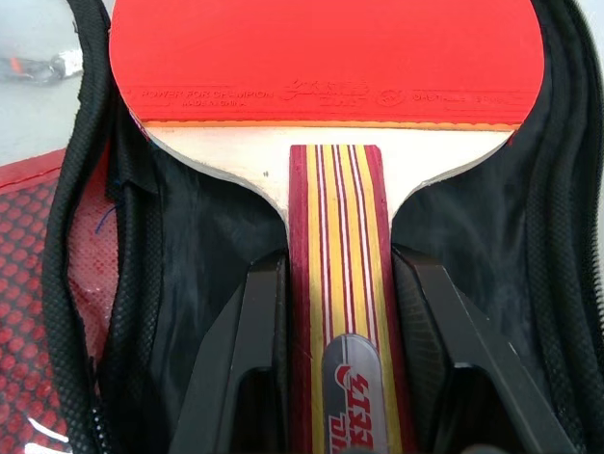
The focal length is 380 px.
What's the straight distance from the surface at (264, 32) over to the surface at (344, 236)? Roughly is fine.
7 cm.
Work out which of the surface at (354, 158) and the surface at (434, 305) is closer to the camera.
The surface at (434, 305).
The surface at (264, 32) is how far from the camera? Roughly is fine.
12 cm.
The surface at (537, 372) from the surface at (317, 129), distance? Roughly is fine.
10 cm.
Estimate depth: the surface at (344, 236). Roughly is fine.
9 cm.
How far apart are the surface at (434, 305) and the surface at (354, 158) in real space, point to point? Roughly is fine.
5 cm.
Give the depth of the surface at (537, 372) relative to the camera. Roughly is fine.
11 cm.
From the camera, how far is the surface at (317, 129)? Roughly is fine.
11 cm.
